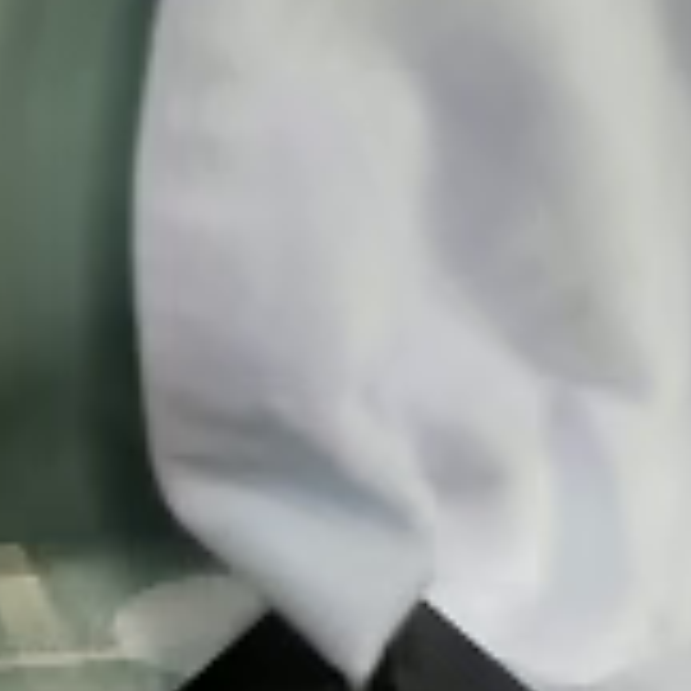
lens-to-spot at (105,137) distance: 12.4 centimetres.
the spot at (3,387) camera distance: 13.2 centimetres.
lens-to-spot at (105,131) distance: 12.3 centimetres.
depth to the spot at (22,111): 11.8 centimetres.
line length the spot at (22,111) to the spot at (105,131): 0.8 centimetres.
